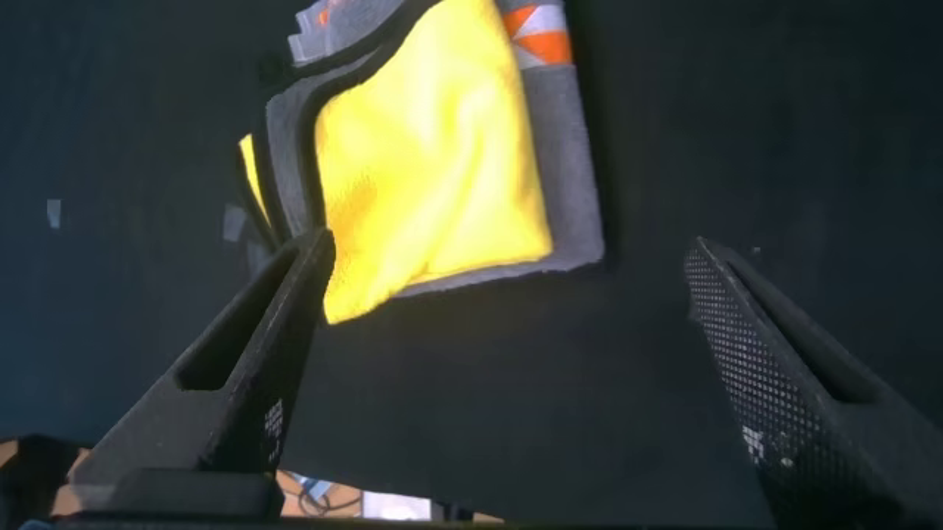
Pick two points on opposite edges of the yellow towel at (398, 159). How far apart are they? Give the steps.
Real size ~ 11.1 cm
Opposite edges: (319, 174), (531, 135)
Size in pixels = sqrt((531 - 319)**2 + (174 - 135)**2) = 216 px
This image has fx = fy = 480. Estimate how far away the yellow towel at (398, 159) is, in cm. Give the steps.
Distance = focal length * real size / size in pixels = 480 * 11.1 / 216 = 24.7 cm
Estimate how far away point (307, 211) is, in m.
0.25
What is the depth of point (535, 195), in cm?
24.3
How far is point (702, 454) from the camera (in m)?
0.30
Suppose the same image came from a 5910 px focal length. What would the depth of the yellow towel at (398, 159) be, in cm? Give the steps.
Distance = focal length * real size / size in pixels = 5910 * 11.1 / 216 = 303.7 cm
